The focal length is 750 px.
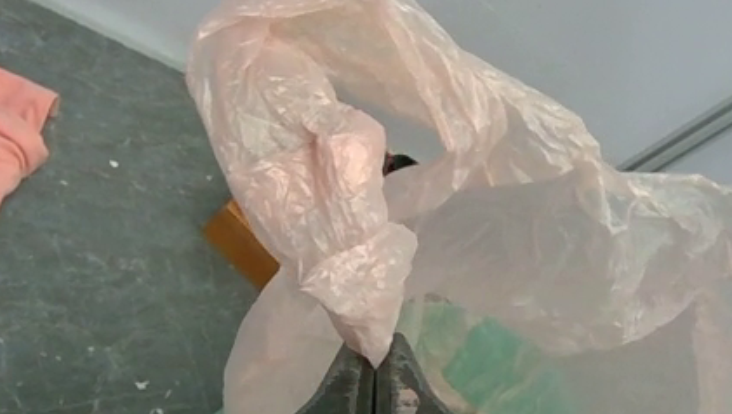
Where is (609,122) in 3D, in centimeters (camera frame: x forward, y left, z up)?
(97.6, -31.7, 10.9)

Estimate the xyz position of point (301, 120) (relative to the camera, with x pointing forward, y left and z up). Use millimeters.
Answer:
(136, 11, 15)

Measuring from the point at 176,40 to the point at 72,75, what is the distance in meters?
0.13

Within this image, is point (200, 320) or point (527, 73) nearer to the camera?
point (200, 320)

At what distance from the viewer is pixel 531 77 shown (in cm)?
89.3

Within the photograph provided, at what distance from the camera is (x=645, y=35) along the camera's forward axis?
2.822 feet

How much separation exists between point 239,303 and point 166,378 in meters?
0.11

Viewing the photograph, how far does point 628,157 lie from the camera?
40.72 inches

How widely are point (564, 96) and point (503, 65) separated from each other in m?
0.10

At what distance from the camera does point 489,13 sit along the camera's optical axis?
0.81 metres

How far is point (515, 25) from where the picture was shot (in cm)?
82.7

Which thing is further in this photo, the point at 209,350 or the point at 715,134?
the point at 715,134

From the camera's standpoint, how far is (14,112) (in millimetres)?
603

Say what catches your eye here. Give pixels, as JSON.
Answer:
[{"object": "bag", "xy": [332, 188]}, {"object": "bin", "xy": [506, 383]}]

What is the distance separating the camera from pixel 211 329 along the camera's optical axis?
0.64 metres

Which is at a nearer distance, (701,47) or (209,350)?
(209,350)

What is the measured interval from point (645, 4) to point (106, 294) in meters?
0.63

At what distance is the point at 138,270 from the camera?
0.62 m
